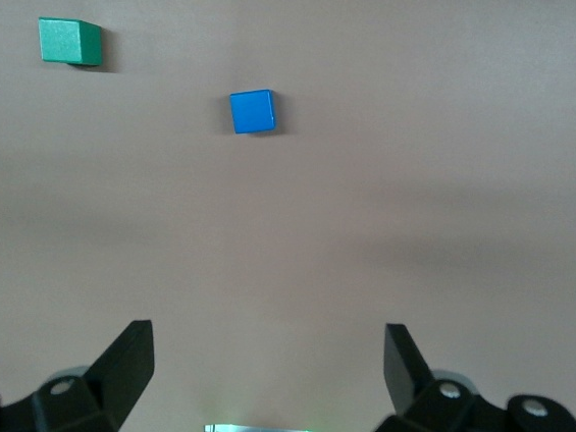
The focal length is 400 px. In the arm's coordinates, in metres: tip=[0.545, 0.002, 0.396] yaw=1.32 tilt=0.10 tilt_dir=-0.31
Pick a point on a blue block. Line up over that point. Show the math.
Blue block: at (252, 106)
Where the gripper would land: (290, 170)
Error right in the image ≈ -0.044 m
Error up in the image ≈ 0.089 m
Image right, in the arm's axes = (cos(yaw), sin(yaw)) = (cos(1.32), sin(1.32)) = (0.248, 0.969)
Image up, in the arm's axes = (-sin(yaw), cos(yaw)) = (-0.969, 0.248)
Move = error right × image right + error up × image up = -0.044 × (0.248, 0.969) + 0.089 × (-0.969, 0.248) = (-0.097, -0.021) m
Goal = tip + move = (0.545, 0.002) + (-0.097, -0.021) = (0.448, -0.019) m
Distance to move = √((-0.097)² + (-0.021)²) = 0.099 m
Lined up already (within 0.02 m)? 0.099 ≥ 0.02, so no
